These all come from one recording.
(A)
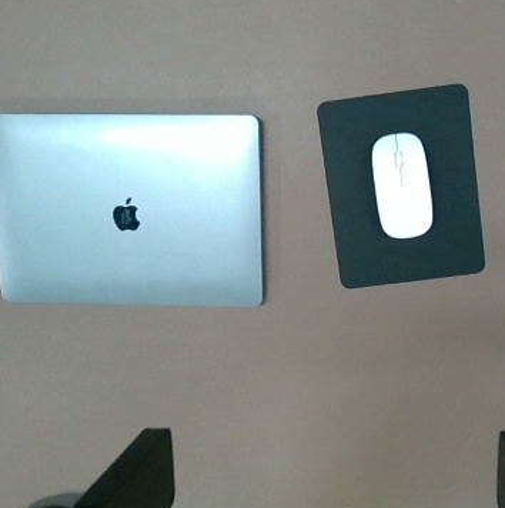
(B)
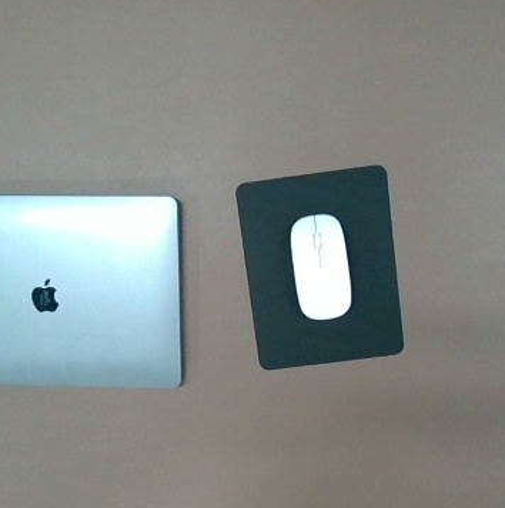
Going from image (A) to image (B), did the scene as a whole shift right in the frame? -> no
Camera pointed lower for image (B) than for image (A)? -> no
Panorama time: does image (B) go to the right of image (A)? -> yes
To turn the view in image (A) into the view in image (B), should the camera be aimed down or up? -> up
